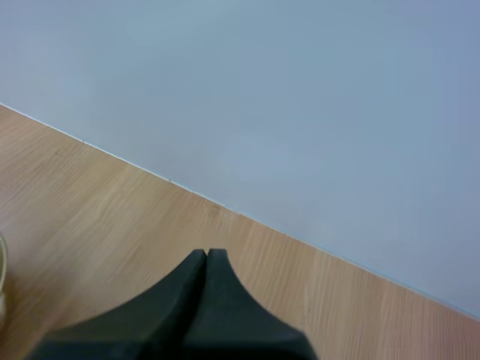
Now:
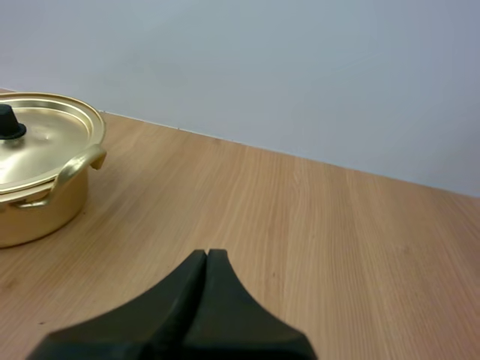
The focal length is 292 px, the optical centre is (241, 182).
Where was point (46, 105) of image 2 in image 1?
out of view
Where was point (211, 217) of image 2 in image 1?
out of view
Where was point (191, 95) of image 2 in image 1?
[182, 151]
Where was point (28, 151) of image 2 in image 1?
out of view
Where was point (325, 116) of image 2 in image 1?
[369, 222]
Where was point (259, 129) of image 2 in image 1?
[271, 208]
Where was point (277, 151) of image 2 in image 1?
[293, 235]
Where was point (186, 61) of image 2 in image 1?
[172, 112]
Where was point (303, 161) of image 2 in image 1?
[326, 260]
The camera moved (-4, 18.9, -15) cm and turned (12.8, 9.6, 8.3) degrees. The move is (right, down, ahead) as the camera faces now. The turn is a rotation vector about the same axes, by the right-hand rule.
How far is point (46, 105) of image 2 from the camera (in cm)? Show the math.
Same point in image 1: out of view, so can't triangulate
Estimated depth: about 32.2 cm
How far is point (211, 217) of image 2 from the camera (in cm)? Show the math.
Same point in image 1: out of view, so can't triangulate
Estimated depth: about 33.7 cm
